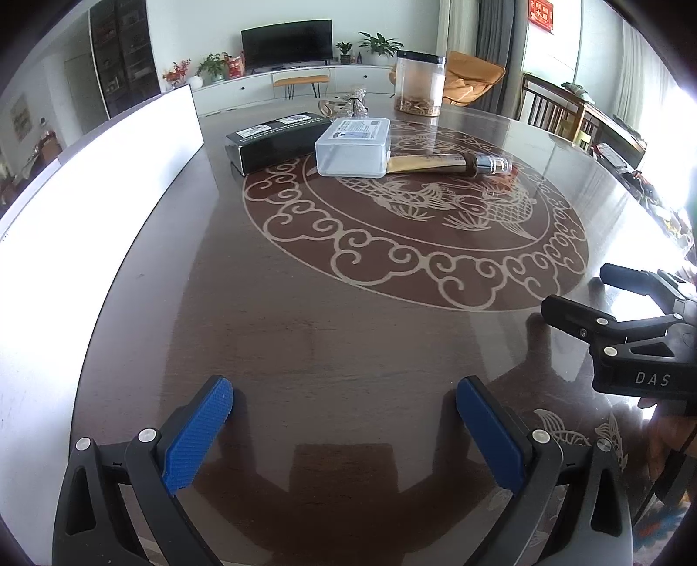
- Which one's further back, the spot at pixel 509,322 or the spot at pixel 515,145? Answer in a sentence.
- Comparing the spot at pixel 509,322 with the spot at pixel 515,145, the object at greater depth is the spot at pixel 515,145.
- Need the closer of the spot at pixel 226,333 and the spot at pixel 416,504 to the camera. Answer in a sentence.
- The nearer to the camera, of the spot at pixel 226,333 and the spot at pixel 416,504, is the spot at pixel 416,504.
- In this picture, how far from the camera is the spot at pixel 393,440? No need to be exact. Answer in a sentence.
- The spot at pixel 393,440 is at a depth of 10 centimeters.
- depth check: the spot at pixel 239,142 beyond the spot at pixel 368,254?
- Yes
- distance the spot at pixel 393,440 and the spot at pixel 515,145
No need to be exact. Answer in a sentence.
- The straight-line distance between the spot at pixel 393,440 and the spot at pixel 515,145 is 47 centimeters.
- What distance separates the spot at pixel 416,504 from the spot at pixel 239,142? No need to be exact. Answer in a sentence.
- The segment joining the spot at pixel 416,504 and the spot at pixel 239,142 has a length of 29 centimeters.
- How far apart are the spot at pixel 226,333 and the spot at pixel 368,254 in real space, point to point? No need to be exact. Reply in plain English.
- Straight-line distance, the spot at pixel 226,333 to the spot at pixel 368,254: 9 centimeters.
